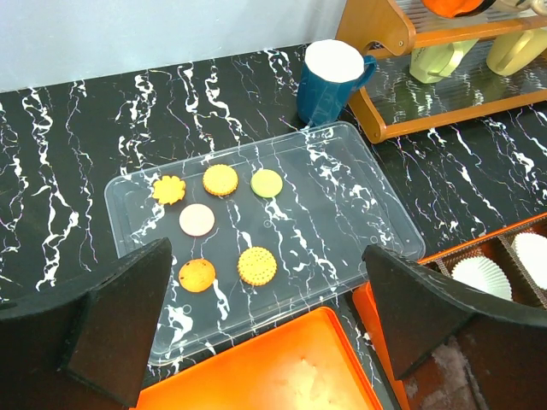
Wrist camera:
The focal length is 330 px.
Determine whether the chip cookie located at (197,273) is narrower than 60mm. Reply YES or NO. YES
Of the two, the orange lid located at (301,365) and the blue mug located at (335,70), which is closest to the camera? the orange lid
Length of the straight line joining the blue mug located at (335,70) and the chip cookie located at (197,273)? ~318mm
